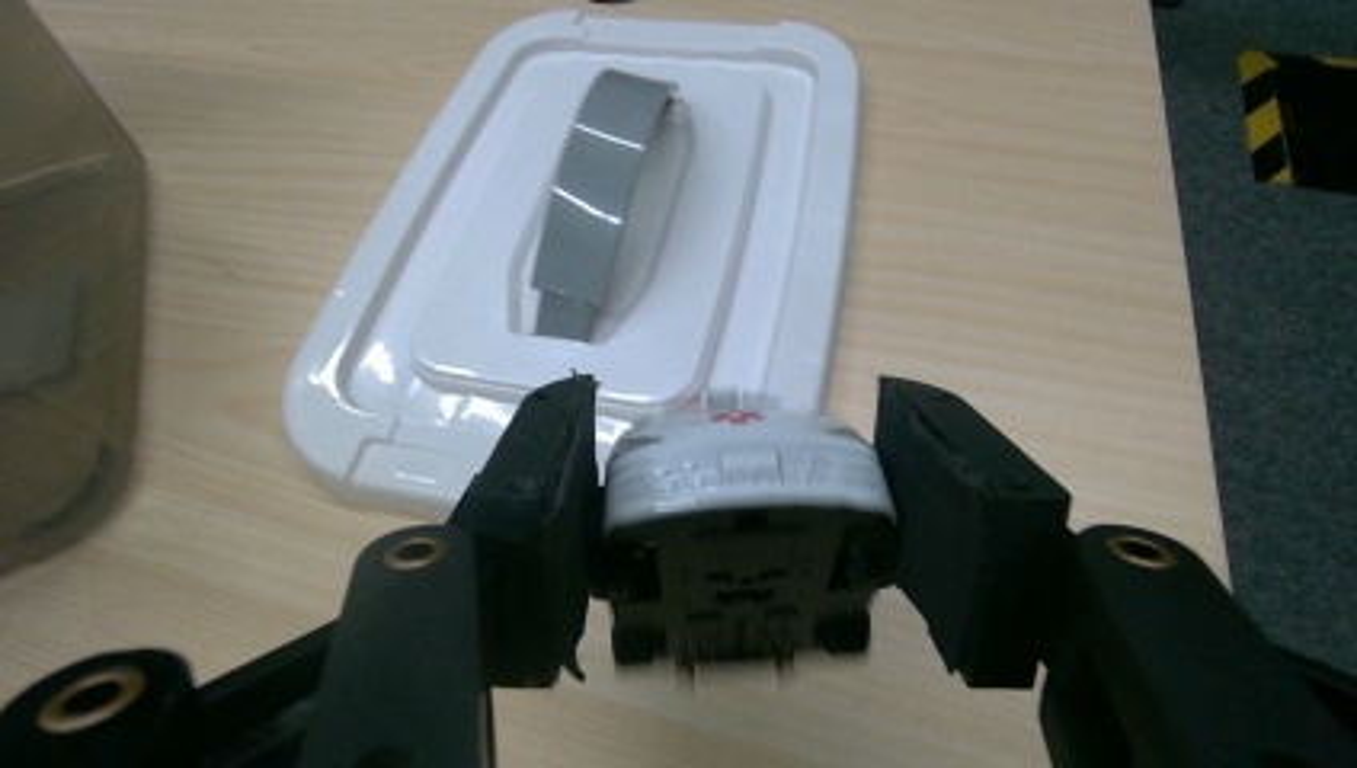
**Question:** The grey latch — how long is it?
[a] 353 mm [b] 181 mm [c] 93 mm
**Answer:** c

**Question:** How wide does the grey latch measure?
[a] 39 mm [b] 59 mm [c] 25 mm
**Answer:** c

